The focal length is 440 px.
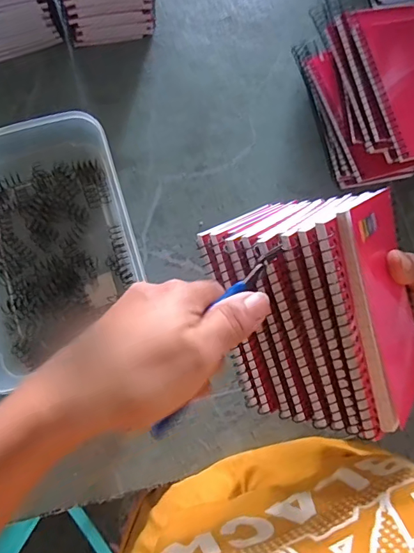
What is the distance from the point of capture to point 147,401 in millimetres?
186

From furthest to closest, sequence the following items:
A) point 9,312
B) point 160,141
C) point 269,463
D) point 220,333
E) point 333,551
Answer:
point 160,141
point 9,312
point 269,463
point 333,551
point 220,333

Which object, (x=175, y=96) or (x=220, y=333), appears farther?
(x=175, y=96)

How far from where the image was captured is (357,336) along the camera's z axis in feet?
0.83

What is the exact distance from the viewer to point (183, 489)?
0.40 m

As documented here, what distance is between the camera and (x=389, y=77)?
385 mm

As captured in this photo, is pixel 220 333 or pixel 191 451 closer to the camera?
pixel 220 333

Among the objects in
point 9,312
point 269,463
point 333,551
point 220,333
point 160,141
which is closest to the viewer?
point 220,333

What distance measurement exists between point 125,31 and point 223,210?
0.799ft

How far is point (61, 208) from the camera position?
1.453 feet

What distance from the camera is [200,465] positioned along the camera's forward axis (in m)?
0.42

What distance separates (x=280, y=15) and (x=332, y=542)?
0.54 meters

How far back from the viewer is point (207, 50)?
0.50 meters

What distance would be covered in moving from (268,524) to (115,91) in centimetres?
44.1

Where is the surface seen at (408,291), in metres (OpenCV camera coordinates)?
(0.139, 0.010, 0.313)

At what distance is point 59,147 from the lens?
0.44 m

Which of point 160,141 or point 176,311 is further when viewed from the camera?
point 160,141

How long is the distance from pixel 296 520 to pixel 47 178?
37.4 centimetres

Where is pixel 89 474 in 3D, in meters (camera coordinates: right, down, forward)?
(-0.107, 0.177, 0.401)

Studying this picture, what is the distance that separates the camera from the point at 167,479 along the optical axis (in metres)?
0.41

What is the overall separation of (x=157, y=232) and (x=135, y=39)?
0.24 meters

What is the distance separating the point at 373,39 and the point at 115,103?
0.27m

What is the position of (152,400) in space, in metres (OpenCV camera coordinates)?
(-0.024, 0.052, 0.187)
